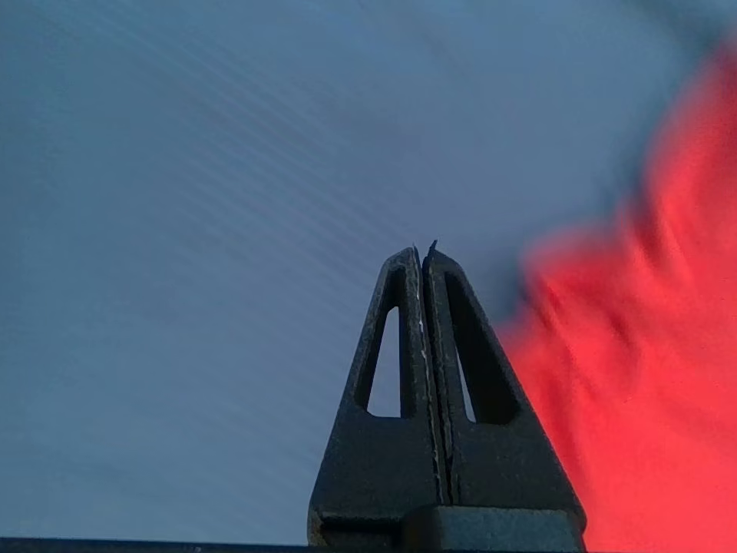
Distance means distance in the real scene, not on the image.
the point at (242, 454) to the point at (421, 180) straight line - 159 millimetres
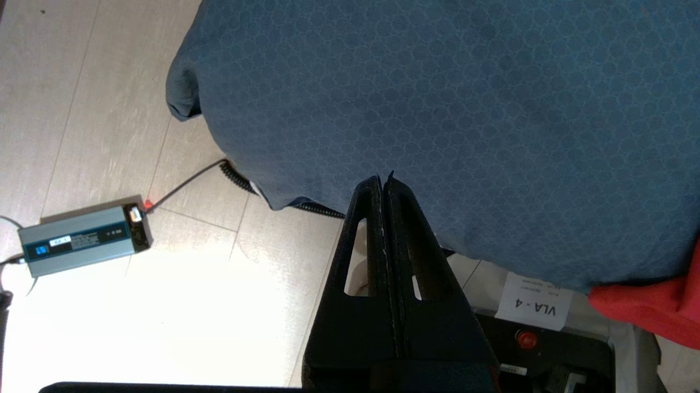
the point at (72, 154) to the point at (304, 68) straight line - 811 millimetres
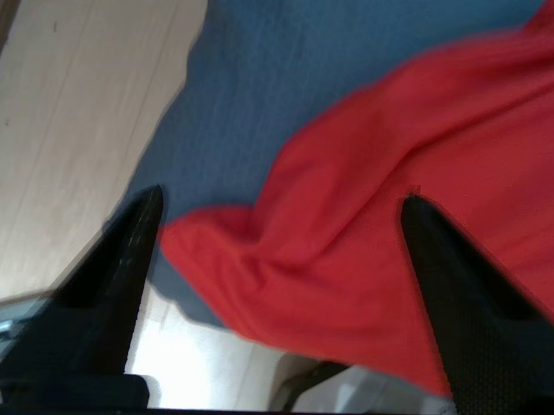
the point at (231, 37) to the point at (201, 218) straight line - 115 millimetres
